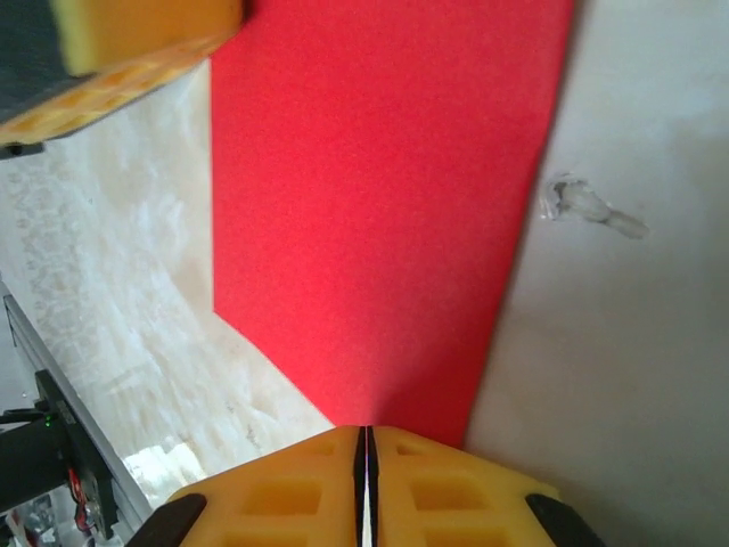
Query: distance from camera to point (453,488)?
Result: It's about 2.8 inches away.
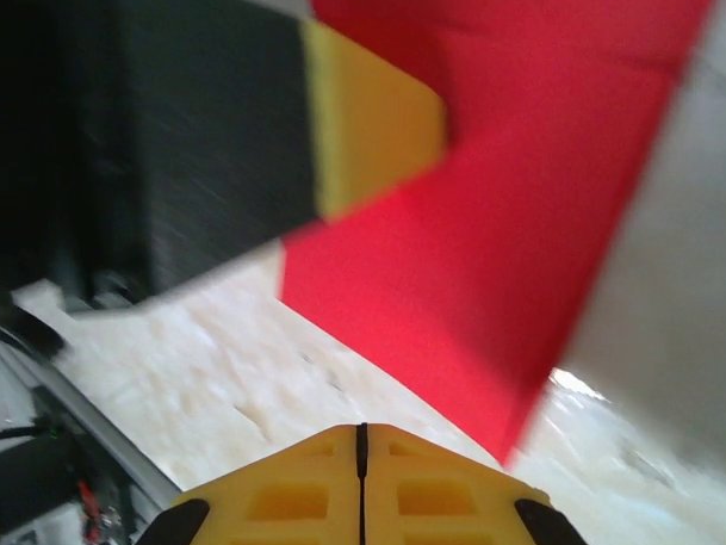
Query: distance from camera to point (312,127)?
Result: It's about 3.3 inches away.
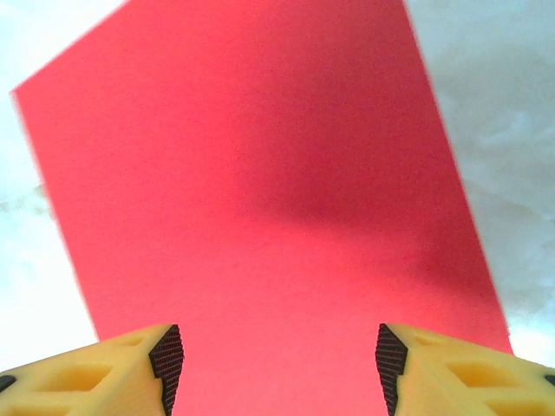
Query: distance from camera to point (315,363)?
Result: It's about 5.2 inches away.
